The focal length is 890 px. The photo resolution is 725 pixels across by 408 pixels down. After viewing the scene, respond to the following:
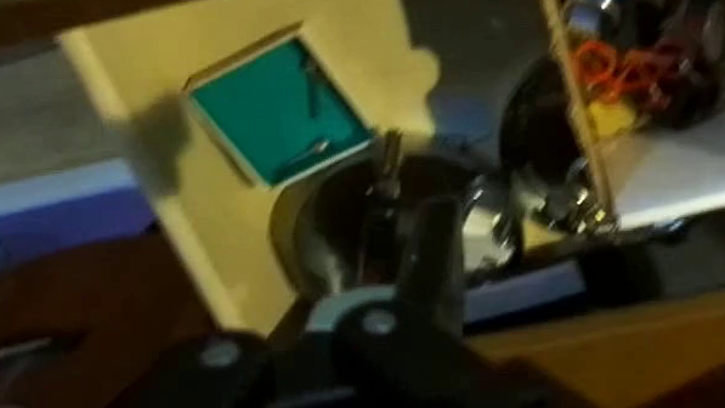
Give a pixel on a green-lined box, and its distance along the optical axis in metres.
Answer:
(279,111), 0.474 metres

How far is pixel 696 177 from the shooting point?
37.9 cm

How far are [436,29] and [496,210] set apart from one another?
0.368 ft

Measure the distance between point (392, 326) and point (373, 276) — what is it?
38.0cm

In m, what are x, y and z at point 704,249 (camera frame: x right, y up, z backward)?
(0.198, -0.028, -0.497)

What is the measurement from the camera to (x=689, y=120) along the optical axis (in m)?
0.41

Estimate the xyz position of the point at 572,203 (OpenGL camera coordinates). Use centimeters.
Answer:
(11.6, 0.0, -48.5)

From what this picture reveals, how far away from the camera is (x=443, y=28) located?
17.29 inches

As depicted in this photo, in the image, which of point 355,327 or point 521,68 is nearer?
point 355,327

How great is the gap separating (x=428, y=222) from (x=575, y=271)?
0.35 metres

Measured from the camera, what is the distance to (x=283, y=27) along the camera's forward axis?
454 mm

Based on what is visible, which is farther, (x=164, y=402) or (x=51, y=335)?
(x=51, y=335)

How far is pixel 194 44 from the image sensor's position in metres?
0.47

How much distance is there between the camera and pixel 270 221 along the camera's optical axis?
0.52m

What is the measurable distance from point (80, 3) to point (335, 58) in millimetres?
140

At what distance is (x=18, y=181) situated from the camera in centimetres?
179.6

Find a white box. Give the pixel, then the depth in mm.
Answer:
(704,170), 382 mm

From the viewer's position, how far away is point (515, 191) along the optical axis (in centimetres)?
48.6

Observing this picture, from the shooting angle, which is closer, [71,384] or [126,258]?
[71,384]
